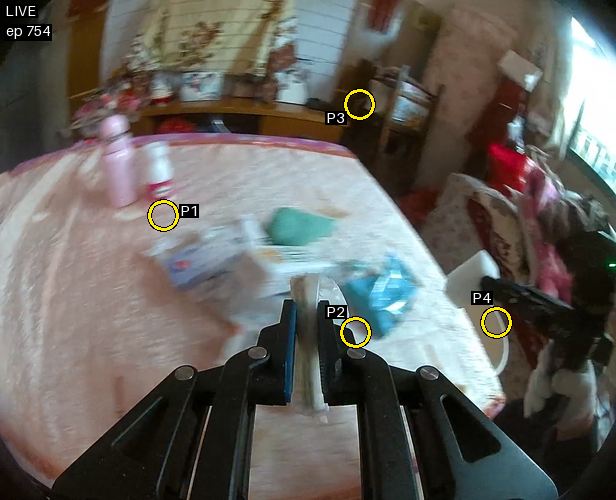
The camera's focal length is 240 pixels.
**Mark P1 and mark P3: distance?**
I'd say 1.633 m.

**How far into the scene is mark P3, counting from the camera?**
About 1.457 m from the camera.

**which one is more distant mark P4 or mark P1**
That would be mark P4.

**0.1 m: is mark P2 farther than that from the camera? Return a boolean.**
True

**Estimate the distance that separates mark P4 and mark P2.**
roughly 0.501 m

